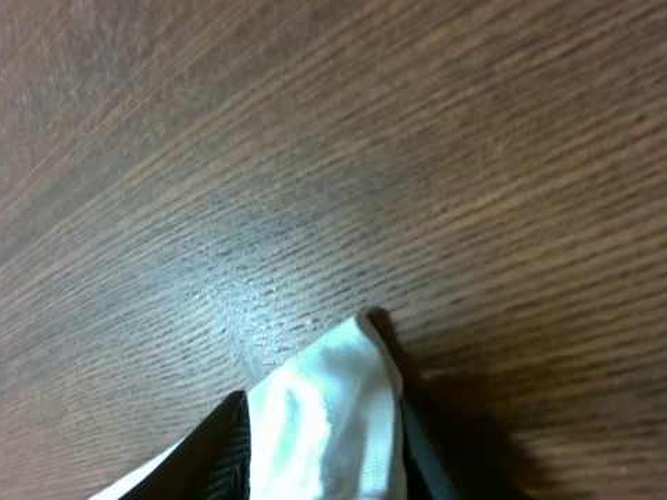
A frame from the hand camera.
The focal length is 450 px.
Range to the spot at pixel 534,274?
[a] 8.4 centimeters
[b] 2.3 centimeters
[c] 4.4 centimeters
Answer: a
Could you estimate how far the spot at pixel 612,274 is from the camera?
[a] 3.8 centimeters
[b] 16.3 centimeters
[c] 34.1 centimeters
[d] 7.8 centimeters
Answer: d
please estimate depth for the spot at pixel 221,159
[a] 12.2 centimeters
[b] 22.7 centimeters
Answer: a
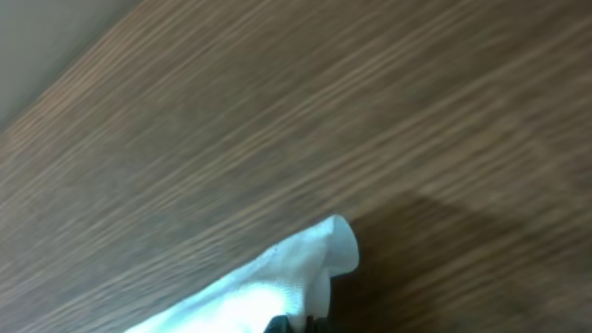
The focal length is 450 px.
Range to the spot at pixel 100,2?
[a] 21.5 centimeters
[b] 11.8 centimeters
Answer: a
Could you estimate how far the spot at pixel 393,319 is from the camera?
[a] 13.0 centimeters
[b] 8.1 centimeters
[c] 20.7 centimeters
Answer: a
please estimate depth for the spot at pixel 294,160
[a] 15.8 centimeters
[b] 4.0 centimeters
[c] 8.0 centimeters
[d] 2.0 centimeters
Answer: a
